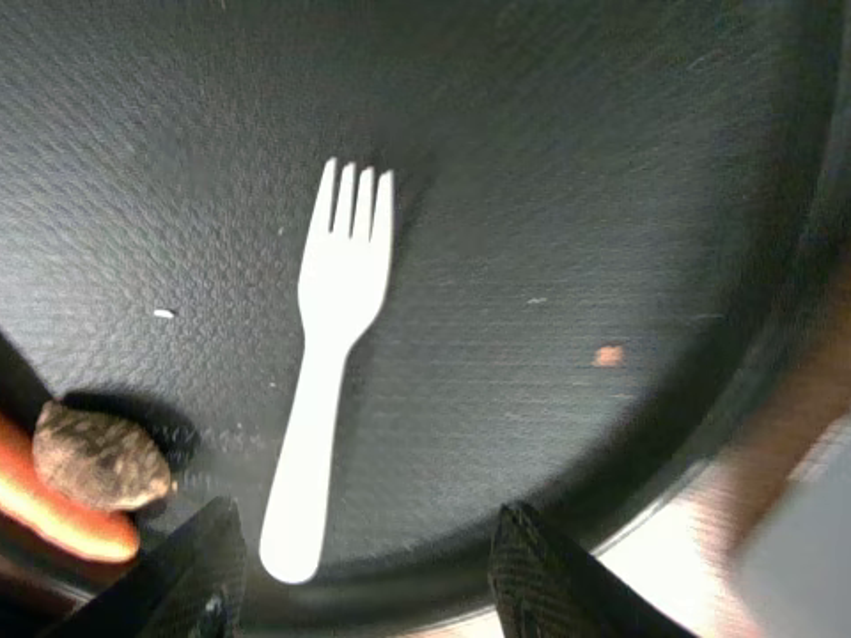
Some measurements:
gripper tip distance to the fork at [344, 272] (m): 0.103
